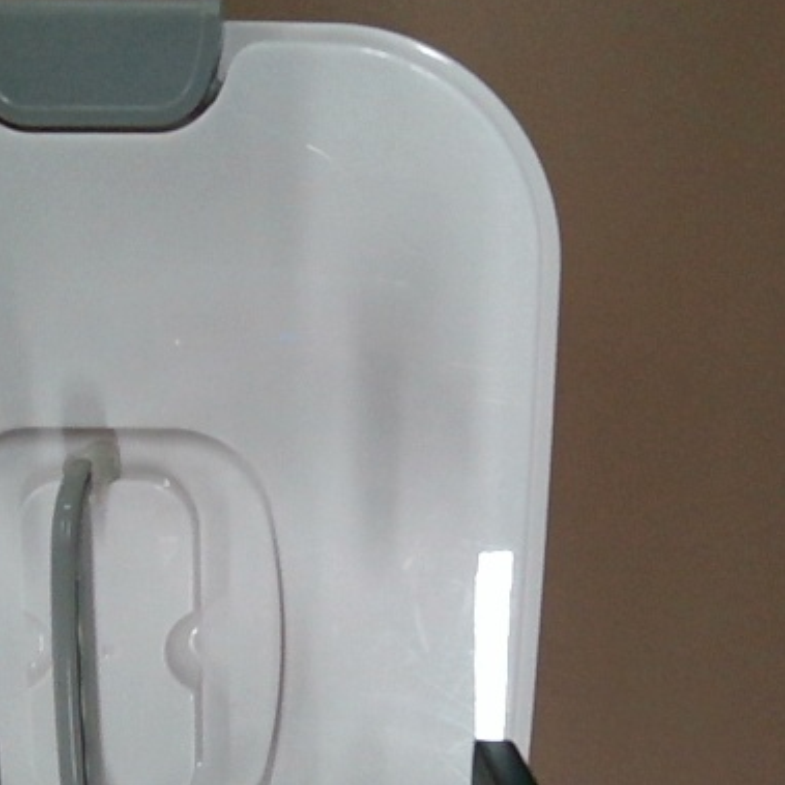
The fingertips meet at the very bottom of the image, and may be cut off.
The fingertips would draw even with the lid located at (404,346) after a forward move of 48 millimeters.
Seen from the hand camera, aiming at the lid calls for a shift up.
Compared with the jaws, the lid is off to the right.
